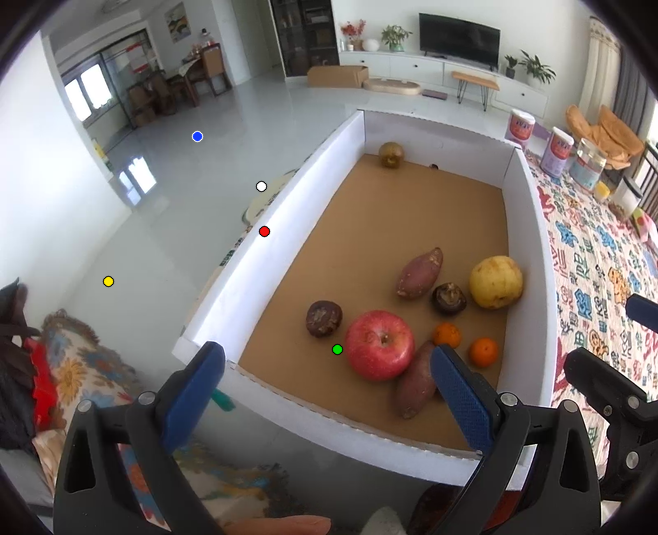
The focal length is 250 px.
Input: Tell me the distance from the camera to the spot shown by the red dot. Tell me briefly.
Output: Around 9.6 inches.
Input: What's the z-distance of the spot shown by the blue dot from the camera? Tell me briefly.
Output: It's about 80.3 inches away.
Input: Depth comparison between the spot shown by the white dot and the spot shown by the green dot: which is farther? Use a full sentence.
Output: The spot shown by the white dot sits farther back.
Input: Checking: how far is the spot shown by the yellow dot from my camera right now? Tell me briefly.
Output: Somewhere near 44.2 inches.
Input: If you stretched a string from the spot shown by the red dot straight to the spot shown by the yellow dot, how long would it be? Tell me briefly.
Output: Around 60.4 inches, point to point.
